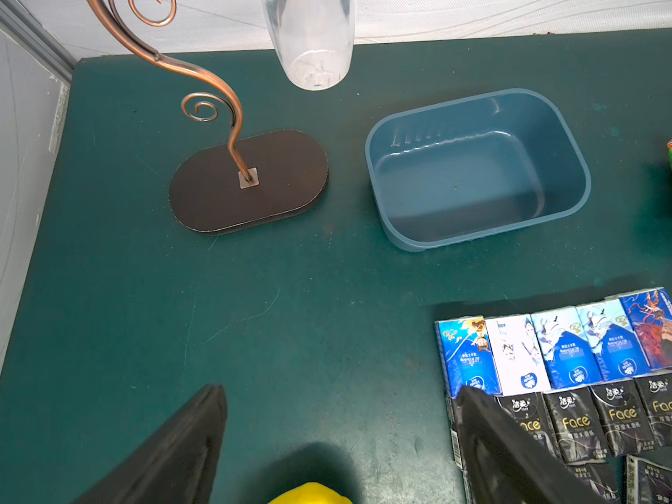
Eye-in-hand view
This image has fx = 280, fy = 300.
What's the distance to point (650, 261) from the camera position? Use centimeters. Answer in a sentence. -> Point (650, 261) lies at roughly 33.7 centimeters from the camera.
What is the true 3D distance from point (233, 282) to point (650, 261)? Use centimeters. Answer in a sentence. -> The direct distance between point (233, 282) and point (650, 261) works out to 51.6 centimeters.
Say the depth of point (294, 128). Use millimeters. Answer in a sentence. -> The camera is separated from point (294, 128) by 414 millimeters.
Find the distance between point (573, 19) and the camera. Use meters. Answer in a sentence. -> From where the picture was taken, point (573, 19) is about 0.418 meters away.
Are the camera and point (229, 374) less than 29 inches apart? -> Yes.
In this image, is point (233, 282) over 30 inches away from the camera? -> No.
